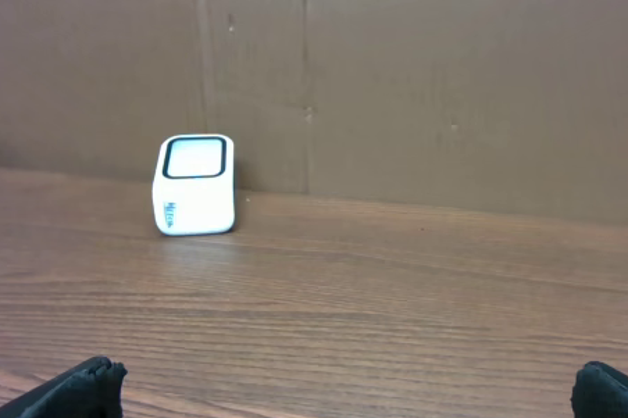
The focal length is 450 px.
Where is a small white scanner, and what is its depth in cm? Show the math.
Pixel: (193, 211)
Edge pixels: (153, 185), (232, 185)
Size in pixels = 232 - 153 = 79 px
True size ≈ 8.8 cm
Depth = focal length · true size / size in pixels = 450 · 8.8 / 79 = 50.1 cm
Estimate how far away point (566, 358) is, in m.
0.364
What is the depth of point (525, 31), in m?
0.521
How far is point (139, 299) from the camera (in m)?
0.419
